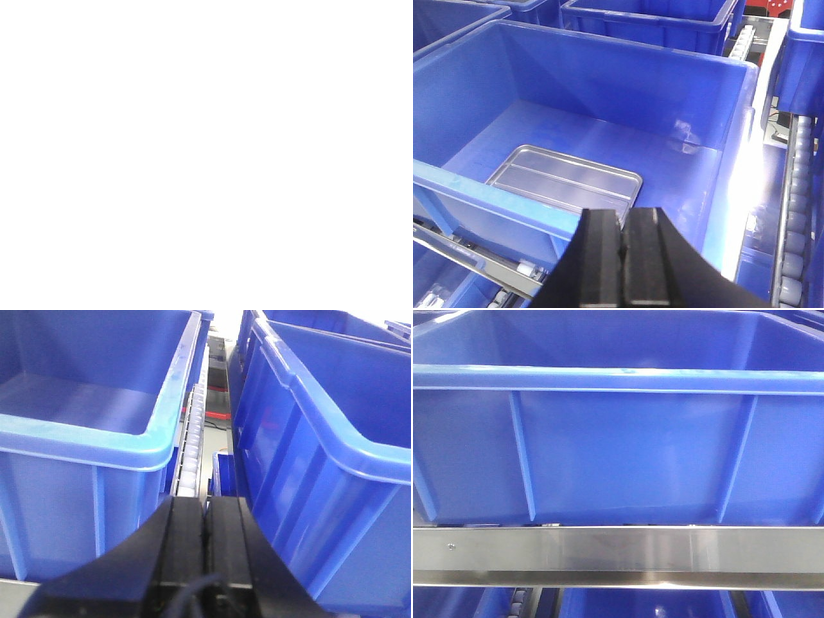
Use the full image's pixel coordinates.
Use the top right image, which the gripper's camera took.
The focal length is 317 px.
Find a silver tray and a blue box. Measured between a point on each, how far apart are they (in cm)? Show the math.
Silver tray: at (564, 182), depth ~ 51.7 cm
Blue box: at (625, 89), depth ~ 55.5 cm
Gap in the image plane ~ 18.7 cm
Depth gap = 55.5 - 51.7 = 3.8 cm
Total distance = sqrt(gap in the image plane**2 + depth gap**2) = sqrt(18.7**2 + 3.8**2) = 19.1 cm
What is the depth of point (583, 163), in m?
0.55
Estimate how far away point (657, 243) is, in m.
0.10
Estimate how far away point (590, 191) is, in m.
0.50
